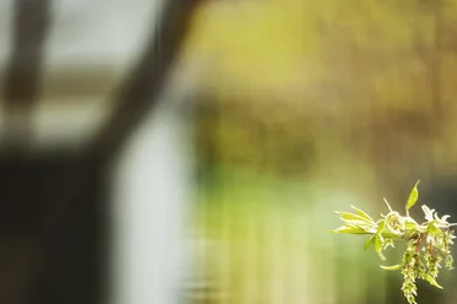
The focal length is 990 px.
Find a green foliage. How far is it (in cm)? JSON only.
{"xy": [415, 237], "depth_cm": 46.2}
